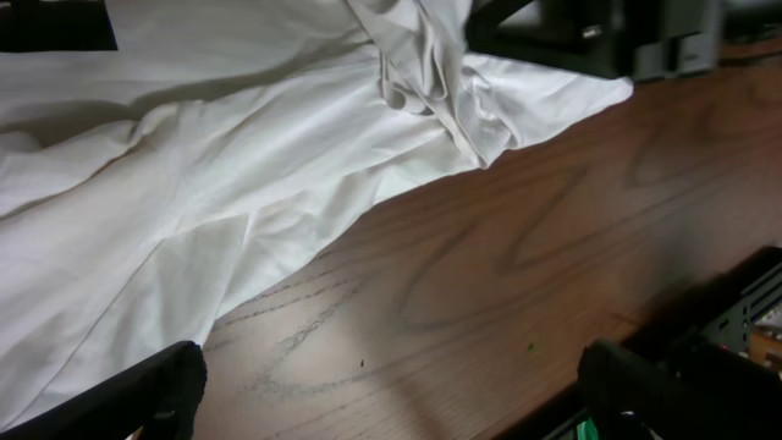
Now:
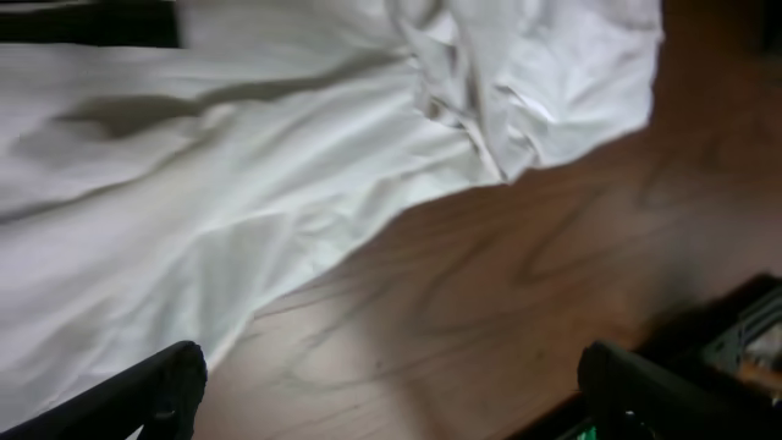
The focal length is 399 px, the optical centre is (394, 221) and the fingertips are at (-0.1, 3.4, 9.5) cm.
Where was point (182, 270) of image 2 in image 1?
[141, 280]
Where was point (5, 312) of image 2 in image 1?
out of view
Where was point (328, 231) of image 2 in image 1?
[292, 232]
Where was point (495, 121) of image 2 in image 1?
[464, 105]
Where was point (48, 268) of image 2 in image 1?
out of view
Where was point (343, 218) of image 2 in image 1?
[309, 217]
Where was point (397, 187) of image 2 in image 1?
[364, 182]
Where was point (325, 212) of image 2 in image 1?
[288, 212]
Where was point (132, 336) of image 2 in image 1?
[92, 351]
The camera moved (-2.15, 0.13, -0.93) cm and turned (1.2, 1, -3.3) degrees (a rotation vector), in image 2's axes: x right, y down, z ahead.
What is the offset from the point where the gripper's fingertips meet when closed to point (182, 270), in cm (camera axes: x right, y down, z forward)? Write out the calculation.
Same point in image 1: (141, 280)
Lens distortion: small
Without the rotation = (141, 280) rotated by (-1.2, -1, 3.3) degrees = (127, 274)
Parallax in x = 127 - 182 = -55 px
Pixels from centre = 127 - 394 = -267 px
Depth = (focal length * move right - pixels from centre * move ahead) / parallax = (399 * (-2.15) - (-267) * (-0.93)) / (-55) = (-857.85 - 248.31) / (-55) = -1106.16 / (-55) = 20.1 cm
Right of the camera = (x - centre x) * depth / focal length = (182 - 394) * 20.1 / 399 = -10.7 cm
Down from the camera = (y - centre y) * depth / focal length = (270 - 221) * 20.1 / 399 = 2.5 cm
From the fingertips = (right, down, depth) - fingertips = (-10.7, 2.5, 20.1) - (-0.1, 3.4, 9.5) = (-10.6, -0.9, 10.6) cm
Between the fingers? no
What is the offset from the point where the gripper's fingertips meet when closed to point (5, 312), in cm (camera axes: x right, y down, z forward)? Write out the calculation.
Same point in image 1: out of view, so can't triangulate
Estimated depth: about 15.8 cm
Right of the camera: about -15.6 cm
Down from the camera: about 3.7 cm
From the fingertips = (right, down, depth) - fingertips = (-15.6, 3.7, 15.8) - (-0.1, 3.4, 9.5) = (-15.5, 0.3, 6.3) cm
Between the fingers? no
